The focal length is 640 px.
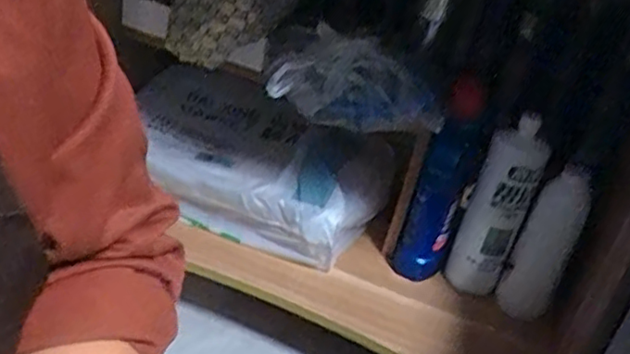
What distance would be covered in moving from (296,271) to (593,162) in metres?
0.400

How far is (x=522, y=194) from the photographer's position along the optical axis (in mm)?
809

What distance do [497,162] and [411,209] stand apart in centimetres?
15.5

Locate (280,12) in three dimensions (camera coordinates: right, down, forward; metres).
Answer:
(-0.045, -0.214, 0.835)

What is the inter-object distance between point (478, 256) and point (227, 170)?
1.205 ft

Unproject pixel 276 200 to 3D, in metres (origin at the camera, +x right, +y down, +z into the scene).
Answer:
(-0.052, 0.032, 0.868)

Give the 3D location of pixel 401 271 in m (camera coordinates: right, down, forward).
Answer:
(0.127, 0.140, 0.944)

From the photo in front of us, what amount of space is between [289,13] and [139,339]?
616mm

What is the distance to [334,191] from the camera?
883mm

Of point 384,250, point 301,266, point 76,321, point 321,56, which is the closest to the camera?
point 76,321

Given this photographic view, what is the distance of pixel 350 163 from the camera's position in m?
0.994

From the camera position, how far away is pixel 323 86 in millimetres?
800

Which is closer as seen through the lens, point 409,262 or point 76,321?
point 76,321

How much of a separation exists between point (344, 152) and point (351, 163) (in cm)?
2.2

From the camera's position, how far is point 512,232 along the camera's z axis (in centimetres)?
84.1

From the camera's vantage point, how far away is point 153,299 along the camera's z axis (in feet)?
1.005

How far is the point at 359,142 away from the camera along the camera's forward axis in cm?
98.2

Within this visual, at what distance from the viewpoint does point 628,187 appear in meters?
0.686

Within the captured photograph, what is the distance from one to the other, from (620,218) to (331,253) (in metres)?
0.359

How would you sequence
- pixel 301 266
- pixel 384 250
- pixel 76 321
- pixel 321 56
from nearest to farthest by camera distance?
pixel 76 321
pixel 321 56
pixel 301 266
pixel 384 250

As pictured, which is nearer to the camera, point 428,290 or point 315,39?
point 315,39

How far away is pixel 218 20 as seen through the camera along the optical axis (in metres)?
0.808

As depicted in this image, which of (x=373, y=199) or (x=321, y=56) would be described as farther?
(x=373, y=199)
